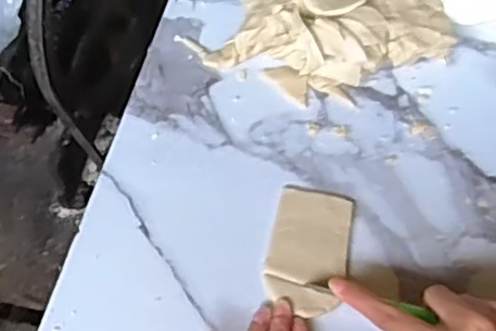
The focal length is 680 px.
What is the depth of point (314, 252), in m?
0.46
